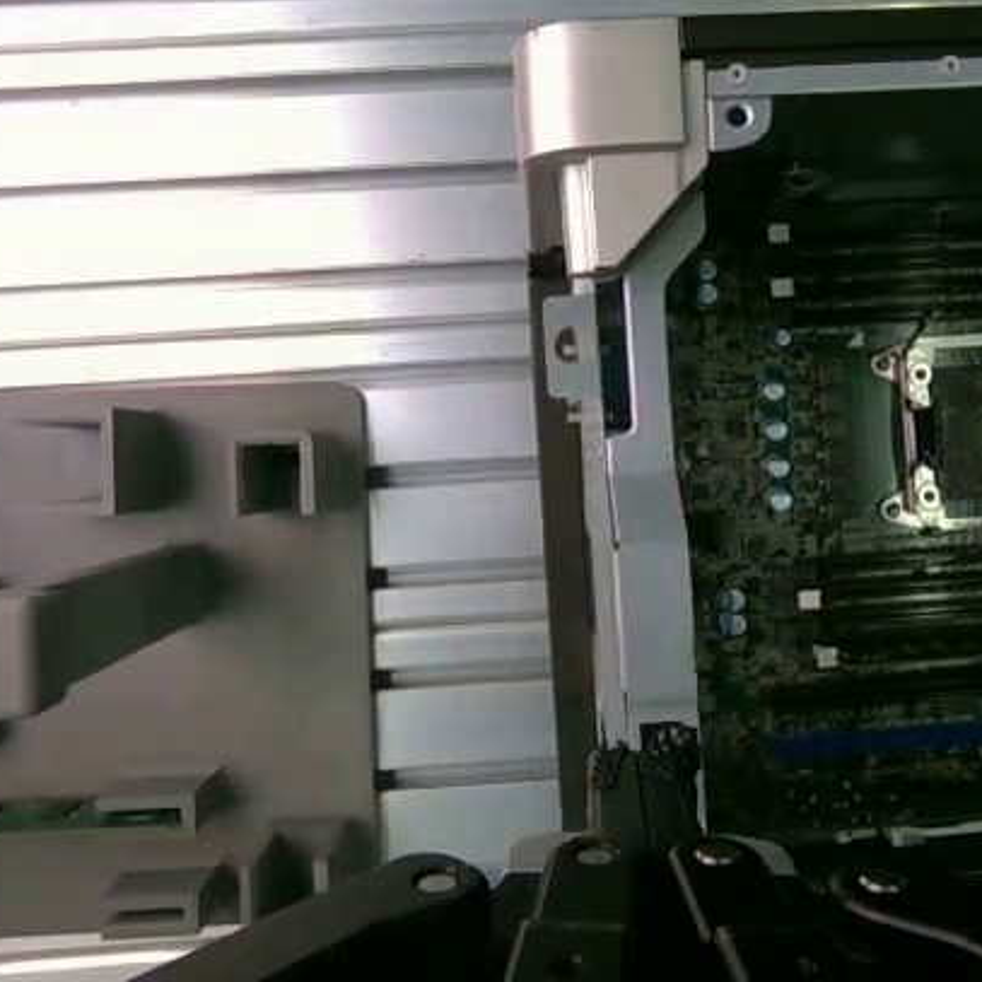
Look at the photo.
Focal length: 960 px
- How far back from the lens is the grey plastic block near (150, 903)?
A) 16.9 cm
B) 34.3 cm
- B)
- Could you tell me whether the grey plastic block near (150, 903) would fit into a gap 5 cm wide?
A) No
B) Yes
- B)
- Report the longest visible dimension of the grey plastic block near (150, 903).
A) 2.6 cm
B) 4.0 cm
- B)
